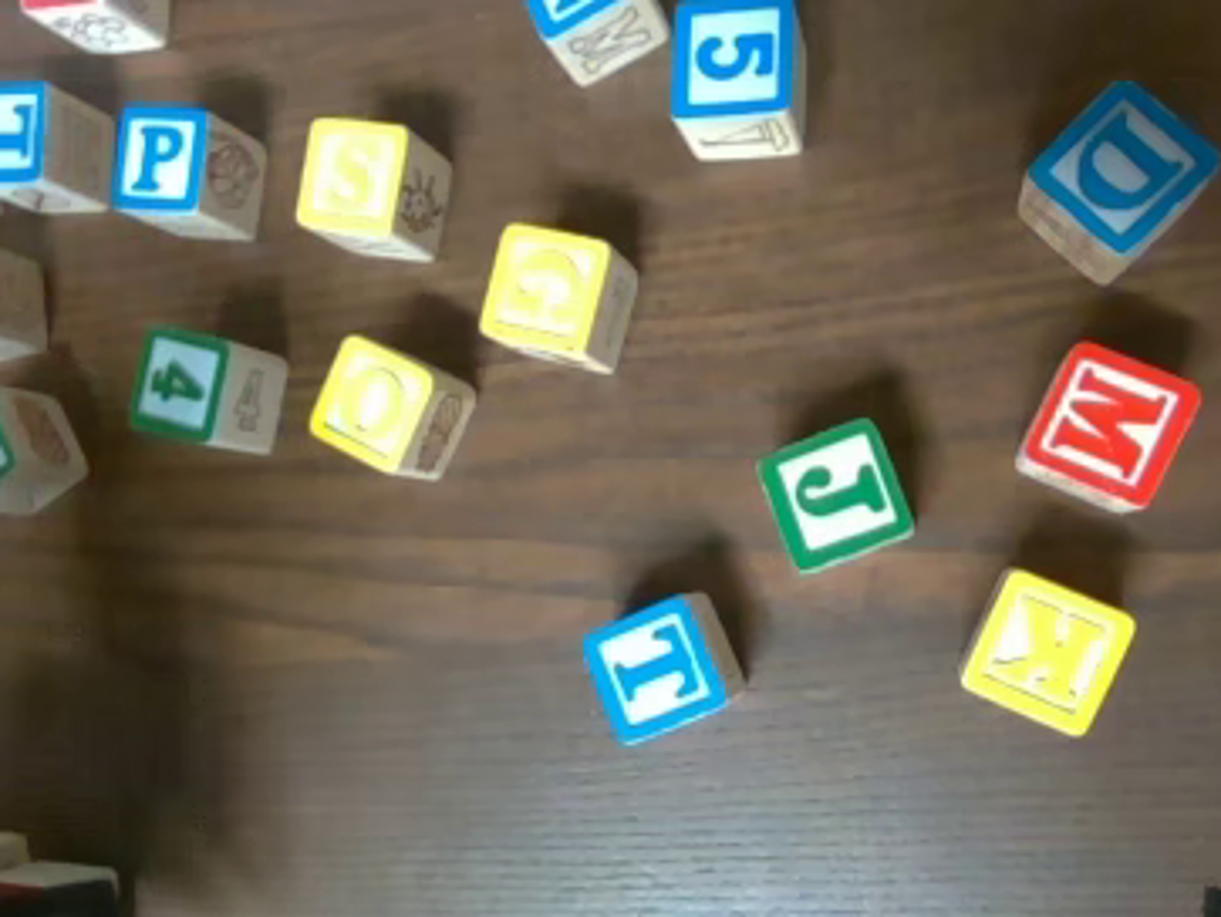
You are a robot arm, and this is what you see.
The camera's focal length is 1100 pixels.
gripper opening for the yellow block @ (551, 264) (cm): 3
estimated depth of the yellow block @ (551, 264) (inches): 11
